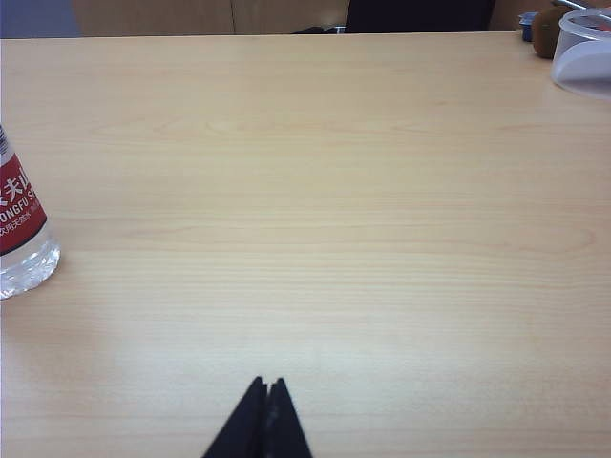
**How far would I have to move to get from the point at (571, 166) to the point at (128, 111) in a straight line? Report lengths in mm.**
498

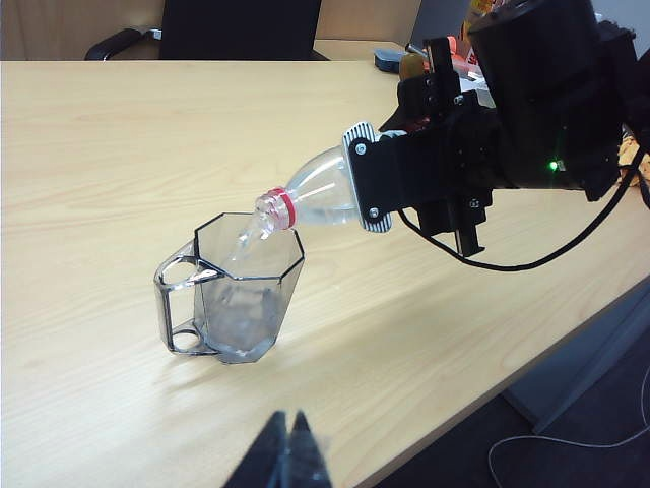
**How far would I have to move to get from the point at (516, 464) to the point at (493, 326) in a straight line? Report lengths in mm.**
889

